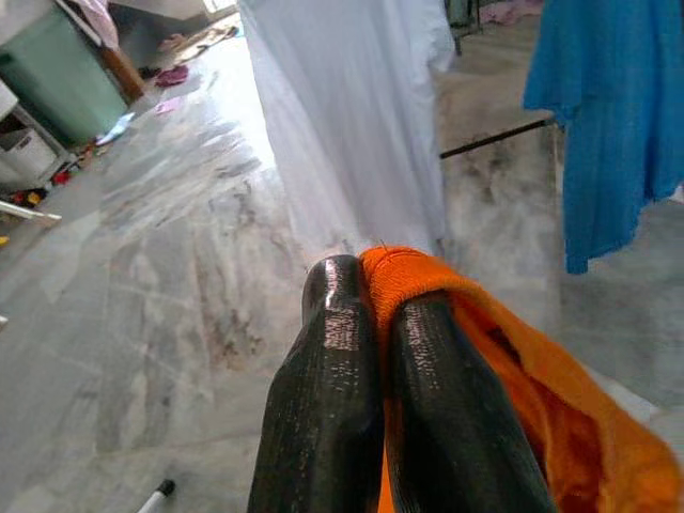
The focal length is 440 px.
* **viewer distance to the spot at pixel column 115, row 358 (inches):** 44
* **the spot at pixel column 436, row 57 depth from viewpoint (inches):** 26
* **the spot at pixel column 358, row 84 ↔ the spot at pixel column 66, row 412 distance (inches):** 41
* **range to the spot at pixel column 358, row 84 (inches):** 23
